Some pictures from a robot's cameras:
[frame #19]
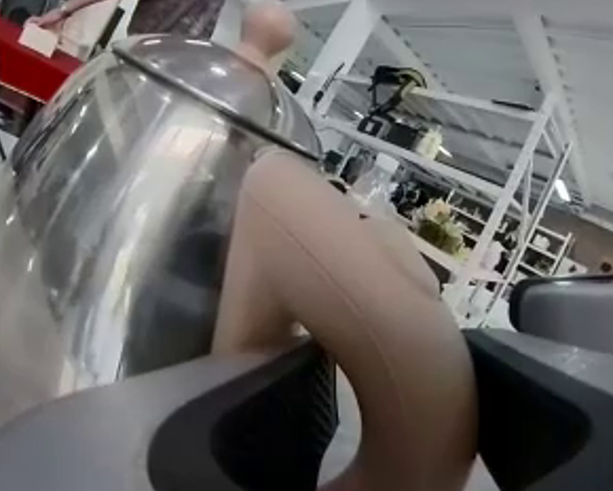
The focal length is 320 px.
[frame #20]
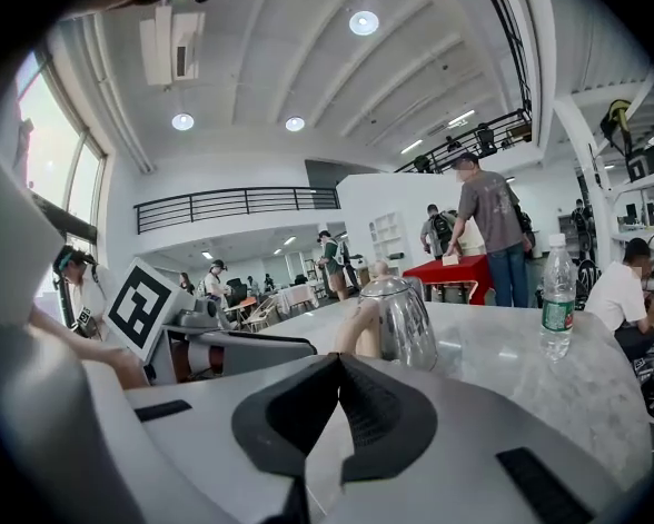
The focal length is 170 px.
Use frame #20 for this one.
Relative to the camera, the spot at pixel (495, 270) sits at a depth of 1.03 metres.
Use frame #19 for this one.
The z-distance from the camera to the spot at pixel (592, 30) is 1.32 metres.
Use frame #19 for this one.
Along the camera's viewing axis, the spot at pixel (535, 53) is 1.77 metres out.
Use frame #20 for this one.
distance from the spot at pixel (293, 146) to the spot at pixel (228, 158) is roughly 2.04 metres
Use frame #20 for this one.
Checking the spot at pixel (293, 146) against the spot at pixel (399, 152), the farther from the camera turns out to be the spot at pixel (399, 152).
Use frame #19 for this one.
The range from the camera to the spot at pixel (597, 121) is 2.26 metres.
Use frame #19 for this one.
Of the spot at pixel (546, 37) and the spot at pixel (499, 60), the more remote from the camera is the spot at pixel (499, 60).
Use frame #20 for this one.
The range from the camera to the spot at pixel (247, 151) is 4.23 metres.
